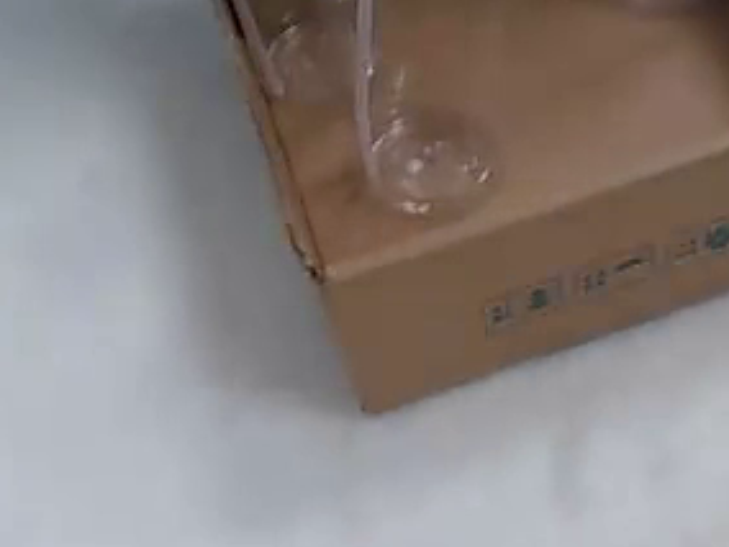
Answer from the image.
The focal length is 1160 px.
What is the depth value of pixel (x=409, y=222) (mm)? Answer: about 355 mm
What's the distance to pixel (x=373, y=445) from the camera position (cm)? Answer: about 30.2 cm
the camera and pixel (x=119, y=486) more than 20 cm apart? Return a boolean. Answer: true
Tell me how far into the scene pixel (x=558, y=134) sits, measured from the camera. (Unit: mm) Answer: about 362 mm
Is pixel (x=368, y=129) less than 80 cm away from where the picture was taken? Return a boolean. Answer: true
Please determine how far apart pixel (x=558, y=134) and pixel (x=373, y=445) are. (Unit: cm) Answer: about 12.1 cm
